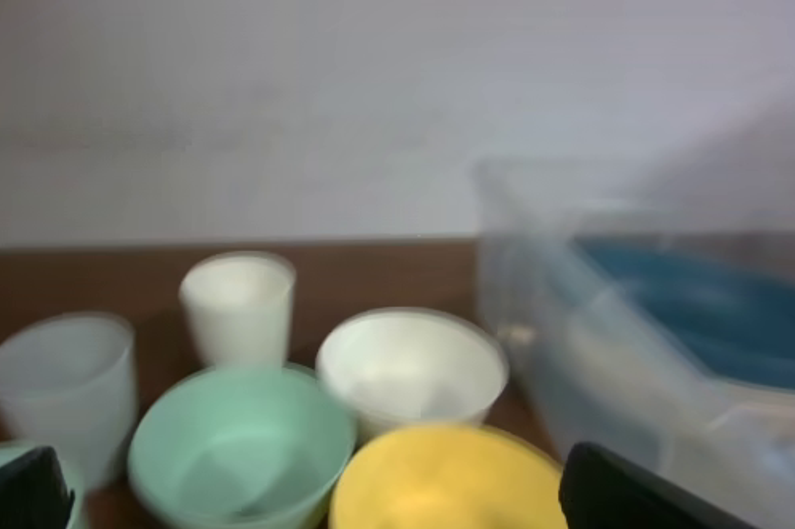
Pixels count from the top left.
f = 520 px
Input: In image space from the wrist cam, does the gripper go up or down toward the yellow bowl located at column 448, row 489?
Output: Down.
